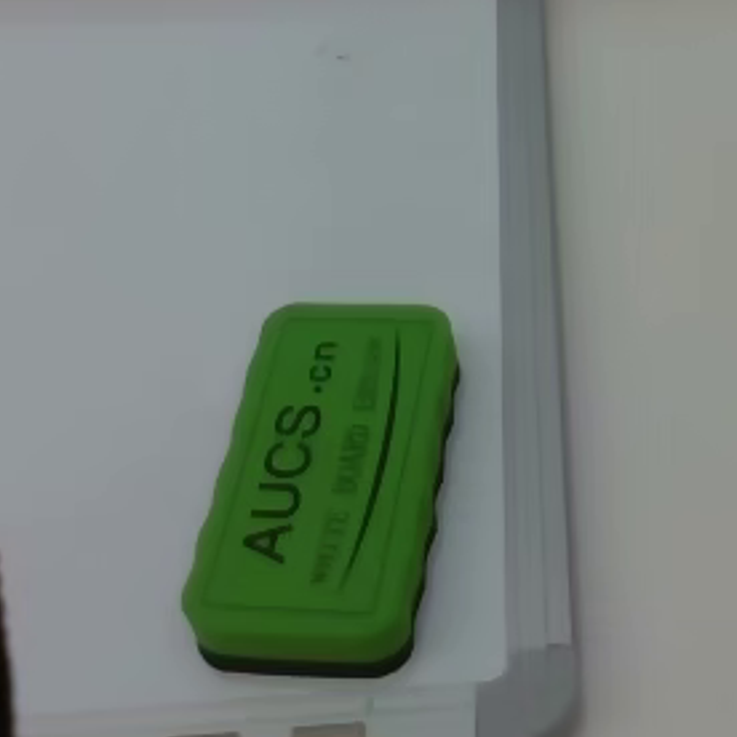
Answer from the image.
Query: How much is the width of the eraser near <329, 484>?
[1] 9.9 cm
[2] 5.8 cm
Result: [2]
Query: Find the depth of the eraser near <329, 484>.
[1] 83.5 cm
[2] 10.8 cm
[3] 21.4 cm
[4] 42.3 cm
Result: [4]
